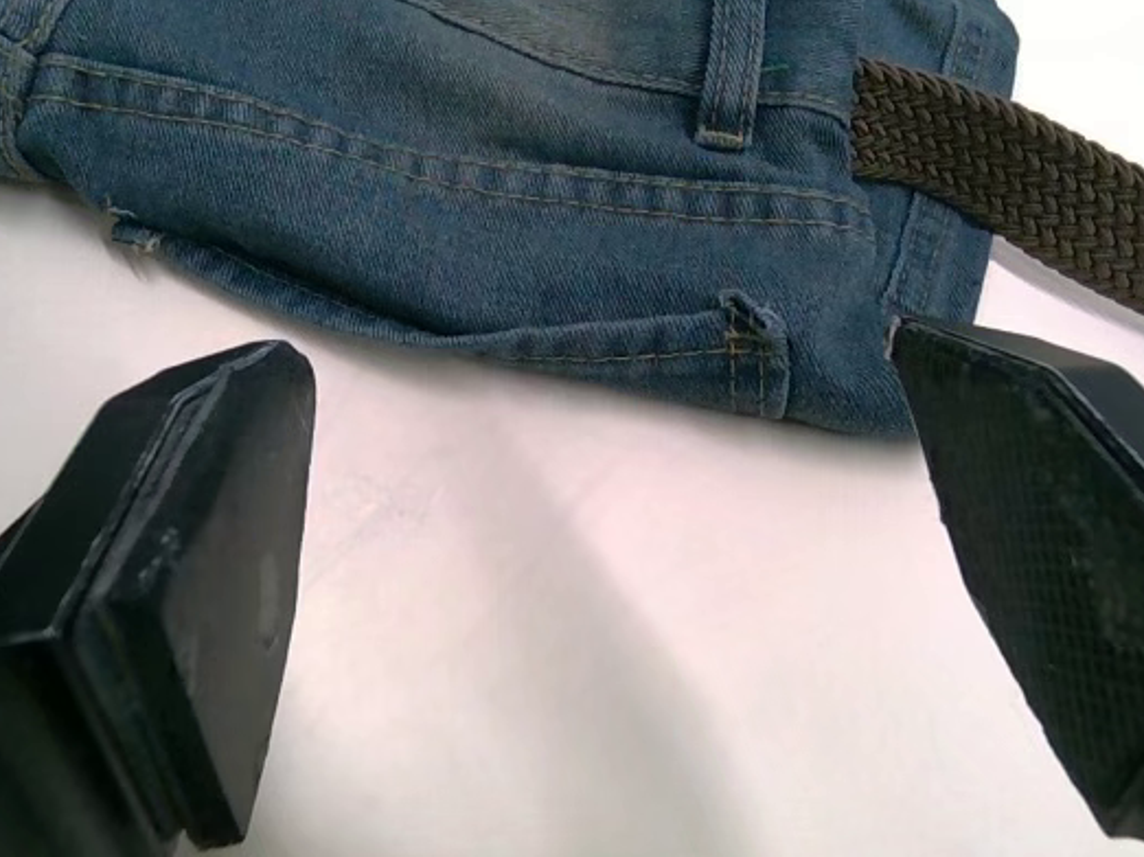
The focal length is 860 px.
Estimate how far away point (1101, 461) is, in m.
0.064
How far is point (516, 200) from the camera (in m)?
0.177
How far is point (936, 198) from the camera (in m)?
0.201
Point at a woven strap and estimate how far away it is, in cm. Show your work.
Pixel: (1081, 209)
Opposite edges: (1026, 253), (1082, 139)
Size in the image = sqrt((1082 - 1026)^2 + (253 - 139)^2) = 127 px
Physical size: about 2.7 cm
Distance from the camera = focal length * physical size / size in the image = 860 * 2.7 / 127 = 18.3 cm
